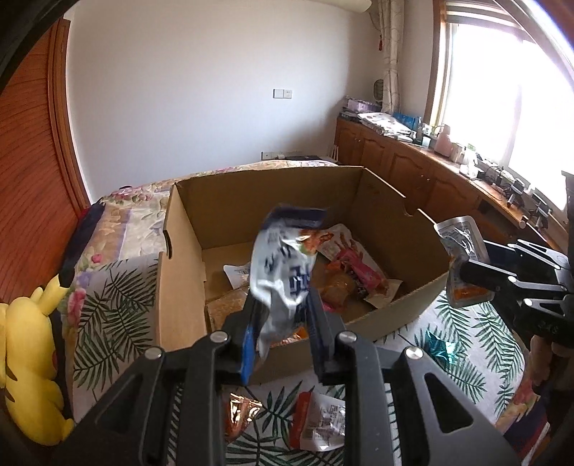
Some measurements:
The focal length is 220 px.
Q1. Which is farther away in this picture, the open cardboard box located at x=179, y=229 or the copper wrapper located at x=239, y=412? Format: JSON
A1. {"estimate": "open cardboard box"}

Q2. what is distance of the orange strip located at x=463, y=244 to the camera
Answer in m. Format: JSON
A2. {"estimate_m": 0.139}

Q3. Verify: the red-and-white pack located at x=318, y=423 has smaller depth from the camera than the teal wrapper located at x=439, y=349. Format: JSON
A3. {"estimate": true}

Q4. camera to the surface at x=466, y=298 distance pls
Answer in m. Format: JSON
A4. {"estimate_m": 0.128}

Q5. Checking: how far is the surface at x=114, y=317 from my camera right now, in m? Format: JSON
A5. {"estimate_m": 0.224}

